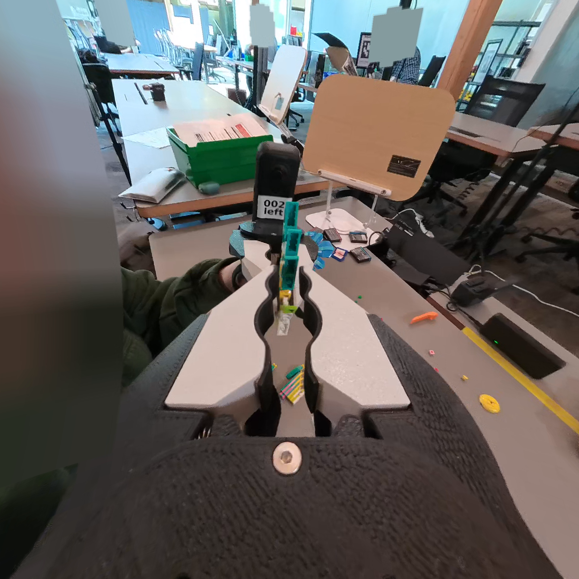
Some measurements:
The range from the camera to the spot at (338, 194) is 46.9 inches.
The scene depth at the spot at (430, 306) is 23.3 inches.
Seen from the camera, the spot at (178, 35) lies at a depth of 180.9 inches.
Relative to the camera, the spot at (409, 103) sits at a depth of 22.1 inches.
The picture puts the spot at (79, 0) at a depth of 141.3 inches.
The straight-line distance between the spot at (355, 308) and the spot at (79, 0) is 250.0 inches.
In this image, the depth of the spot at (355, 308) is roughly 3.9 inches.
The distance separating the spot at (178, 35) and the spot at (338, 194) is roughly 235.6 inches.
